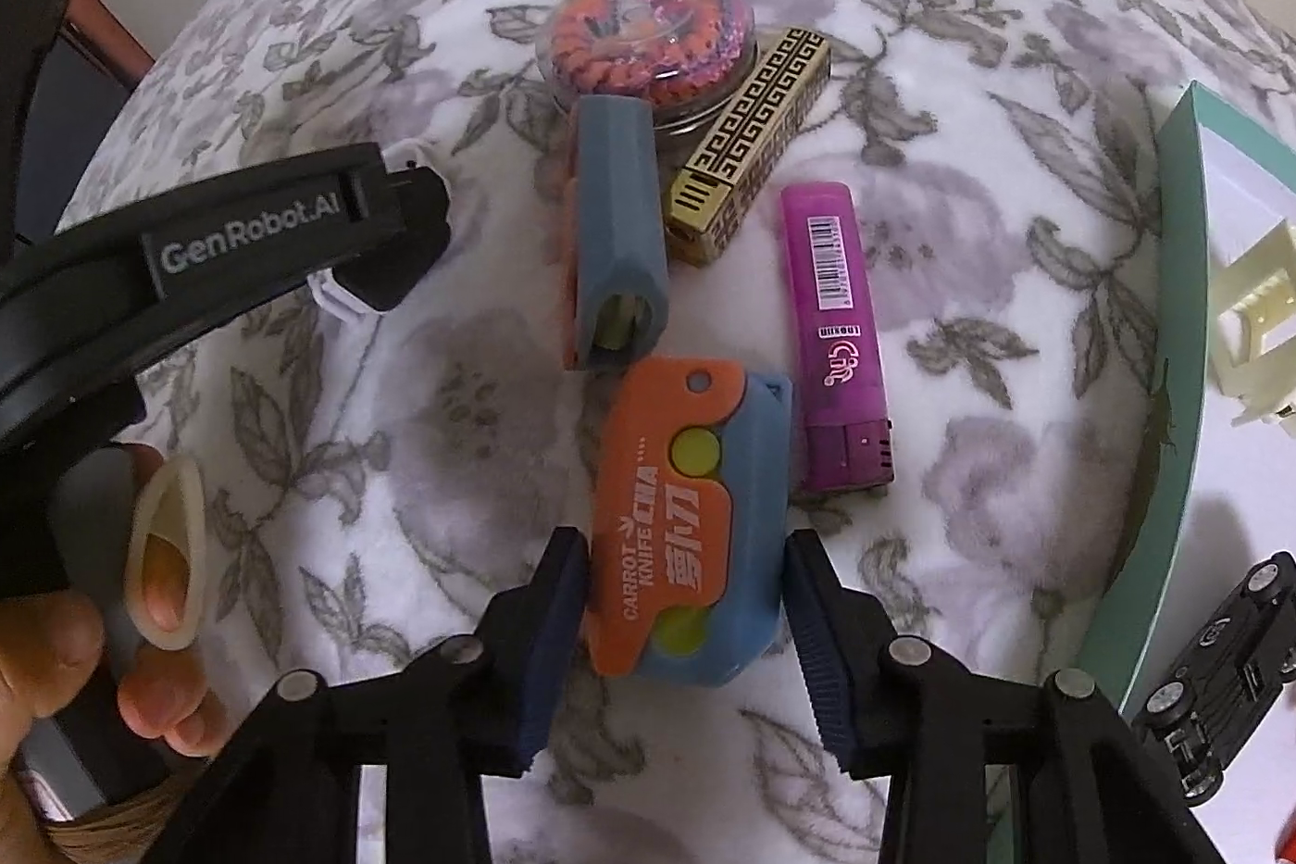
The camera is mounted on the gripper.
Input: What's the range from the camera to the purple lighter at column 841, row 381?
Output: 12.7 centimeters
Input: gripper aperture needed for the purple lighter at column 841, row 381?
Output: 1.9 centimeters
